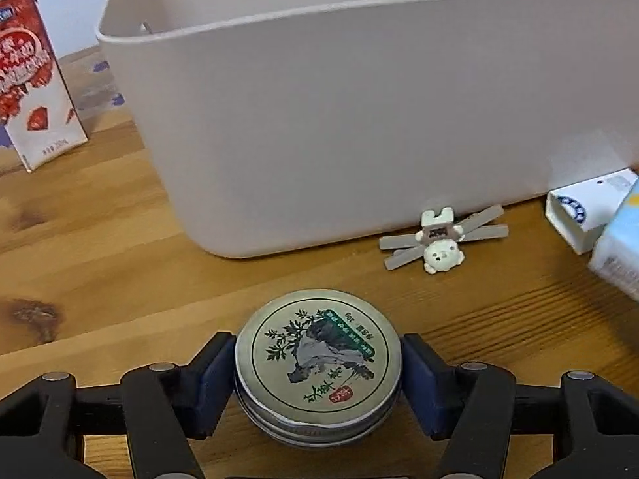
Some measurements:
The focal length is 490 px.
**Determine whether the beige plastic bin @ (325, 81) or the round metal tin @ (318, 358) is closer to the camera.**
the round metal tin

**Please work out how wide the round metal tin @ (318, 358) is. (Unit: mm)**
46 mm

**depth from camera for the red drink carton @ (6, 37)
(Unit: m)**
0.255 m

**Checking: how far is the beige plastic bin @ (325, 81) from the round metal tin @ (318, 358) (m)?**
0.087 m

